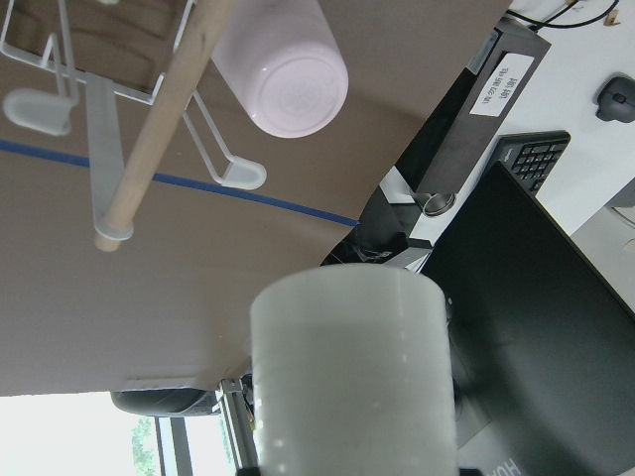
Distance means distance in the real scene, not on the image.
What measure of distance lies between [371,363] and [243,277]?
0.48m

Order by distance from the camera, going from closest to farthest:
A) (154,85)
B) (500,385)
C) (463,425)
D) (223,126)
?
1. (154,85)
2. (223,126)
3. (500,385)
4. (463,425)

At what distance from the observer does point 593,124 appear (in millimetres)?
773

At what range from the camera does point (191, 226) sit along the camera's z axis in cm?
49.4

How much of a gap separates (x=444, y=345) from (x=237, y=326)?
22.05 inches

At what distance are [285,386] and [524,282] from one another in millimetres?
440

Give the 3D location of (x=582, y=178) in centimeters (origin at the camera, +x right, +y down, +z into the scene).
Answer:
(50.9, -11.1, 88.3)

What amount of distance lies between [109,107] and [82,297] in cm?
27.3

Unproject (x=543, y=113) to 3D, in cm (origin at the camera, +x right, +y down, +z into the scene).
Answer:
(34.8, -19.1, 71.1)

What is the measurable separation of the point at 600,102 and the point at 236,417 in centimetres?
75.7

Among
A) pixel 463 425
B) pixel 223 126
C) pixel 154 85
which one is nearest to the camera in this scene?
pixel 154 85

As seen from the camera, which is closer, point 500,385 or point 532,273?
point 532,273

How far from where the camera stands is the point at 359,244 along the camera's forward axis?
2.355 ft

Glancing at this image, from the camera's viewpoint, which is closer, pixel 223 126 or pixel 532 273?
pixel 223 126

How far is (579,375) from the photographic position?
17.22 inches

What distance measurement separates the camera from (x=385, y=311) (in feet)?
0.40

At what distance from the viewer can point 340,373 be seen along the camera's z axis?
4.51 inches

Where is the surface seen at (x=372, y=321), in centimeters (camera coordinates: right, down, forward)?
(1.4, 2.2, 11.8)

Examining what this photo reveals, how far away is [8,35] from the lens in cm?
31.1

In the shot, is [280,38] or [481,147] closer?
[280,38]

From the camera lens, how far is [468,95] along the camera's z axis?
54.1cm

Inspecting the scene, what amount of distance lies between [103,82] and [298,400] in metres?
0.32

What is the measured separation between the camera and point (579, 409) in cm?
43.9
